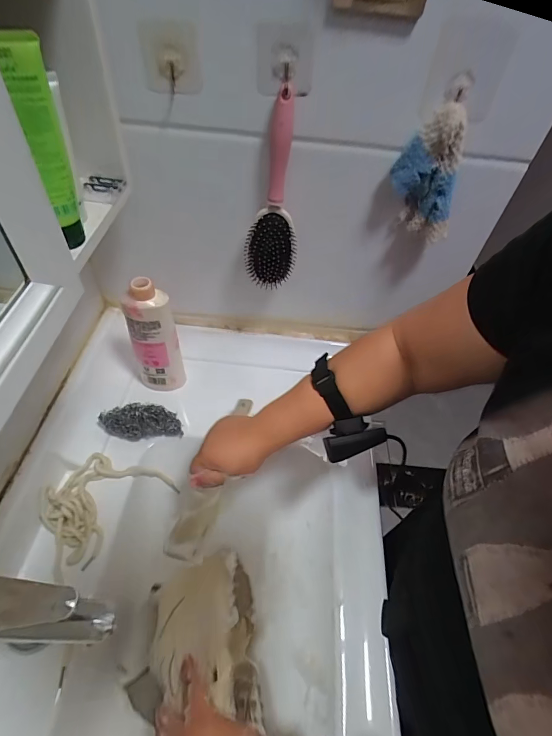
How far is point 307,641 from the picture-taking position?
1.575 ft

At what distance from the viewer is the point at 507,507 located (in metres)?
0.237

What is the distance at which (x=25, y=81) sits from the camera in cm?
26.2

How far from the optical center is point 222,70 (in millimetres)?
381

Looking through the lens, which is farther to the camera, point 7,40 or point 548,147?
point 548,147

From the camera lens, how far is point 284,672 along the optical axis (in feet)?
1.545

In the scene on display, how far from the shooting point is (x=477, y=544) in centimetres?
24.7

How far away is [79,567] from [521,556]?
1.528 feet

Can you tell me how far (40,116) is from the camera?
276 mm

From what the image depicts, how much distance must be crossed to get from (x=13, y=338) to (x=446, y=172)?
46.1cm

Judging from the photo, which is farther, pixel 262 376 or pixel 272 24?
pixel 262 376

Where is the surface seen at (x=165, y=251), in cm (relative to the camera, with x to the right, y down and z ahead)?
(-17.6, -18.6, 60.7)

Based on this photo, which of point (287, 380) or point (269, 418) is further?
point (287, 380)

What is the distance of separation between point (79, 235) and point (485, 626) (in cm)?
42.4

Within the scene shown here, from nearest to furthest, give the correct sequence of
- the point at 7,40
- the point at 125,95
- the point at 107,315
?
1. the point at 7,40
2. the point at 125,95
3. the point at 107,315

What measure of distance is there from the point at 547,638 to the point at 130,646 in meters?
0.503

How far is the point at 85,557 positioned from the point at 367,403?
1.259 ft

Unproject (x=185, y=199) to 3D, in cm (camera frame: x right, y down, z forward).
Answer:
(-12.5, -23.3, 52.6)

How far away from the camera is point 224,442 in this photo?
1.493 ft

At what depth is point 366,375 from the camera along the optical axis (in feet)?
1.355

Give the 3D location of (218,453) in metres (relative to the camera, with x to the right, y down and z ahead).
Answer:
(-0.068, 0.102, 0.453)

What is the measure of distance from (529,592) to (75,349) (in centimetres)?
61.8

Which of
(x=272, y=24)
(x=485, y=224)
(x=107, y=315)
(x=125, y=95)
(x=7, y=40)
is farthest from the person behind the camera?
(x=107, y=315)
